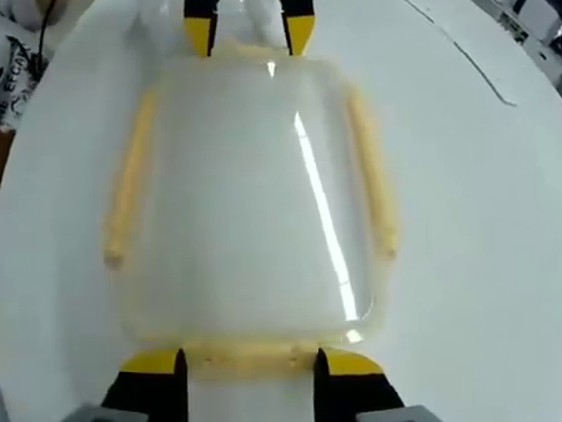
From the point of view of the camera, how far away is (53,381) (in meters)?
0.090

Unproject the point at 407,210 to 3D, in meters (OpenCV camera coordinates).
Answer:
(0.079, -0.002, 0.152)

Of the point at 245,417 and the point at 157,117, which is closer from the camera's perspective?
the point at 245,417

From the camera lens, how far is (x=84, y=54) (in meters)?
0.203

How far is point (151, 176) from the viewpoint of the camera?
5.73 inches

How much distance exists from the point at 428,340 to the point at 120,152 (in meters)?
0.228

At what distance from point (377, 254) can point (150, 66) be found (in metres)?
0.231

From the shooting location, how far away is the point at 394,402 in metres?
0.059

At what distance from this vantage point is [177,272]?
12.6 centimetres

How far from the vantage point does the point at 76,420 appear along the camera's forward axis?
1.42 inches

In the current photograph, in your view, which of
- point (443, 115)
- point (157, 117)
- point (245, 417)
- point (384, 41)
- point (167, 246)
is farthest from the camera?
point (384, 41)

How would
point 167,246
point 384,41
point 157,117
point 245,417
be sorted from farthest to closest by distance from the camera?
point 384,41, point 157,117, point 167,246, point 245,417

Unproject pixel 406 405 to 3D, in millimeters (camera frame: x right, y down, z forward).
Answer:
(76, 107, 108)

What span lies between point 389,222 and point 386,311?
5.1cm

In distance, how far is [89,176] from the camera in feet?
0.470

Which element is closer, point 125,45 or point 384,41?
point 125,45

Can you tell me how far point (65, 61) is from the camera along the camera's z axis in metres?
0.200

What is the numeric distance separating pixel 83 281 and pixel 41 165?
0.376ft

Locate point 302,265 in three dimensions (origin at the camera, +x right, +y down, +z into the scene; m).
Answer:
(0.011, 0.028, 0.134)

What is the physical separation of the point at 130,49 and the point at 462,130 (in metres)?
0.327

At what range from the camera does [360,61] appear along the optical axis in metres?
0.206

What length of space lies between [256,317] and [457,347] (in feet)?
0.424
